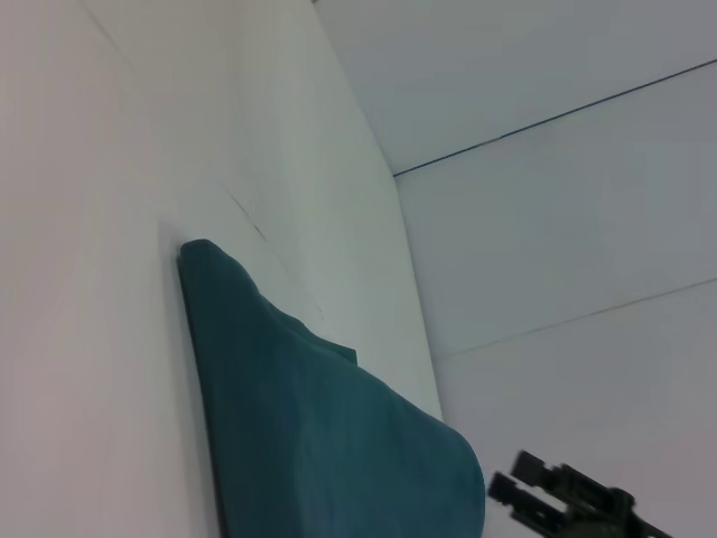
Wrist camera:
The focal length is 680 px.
Question: dist the point at <625, 263> to the point at <695, 387>? I need it in inches. Format: JSON
Answer: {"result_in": 7.8}

Question: does the point at <695, 387> exceed 80 in in distance from the camera
Format: JSON
Answer: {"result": false}

Question: distance camera the point at <494, 240>
I need it in inches. Format: JSON
Answer: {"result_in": 42.8}

Question: Less than 69 in between the lens and the point at <625, 263>? Format: JSON
Answer: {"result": true}

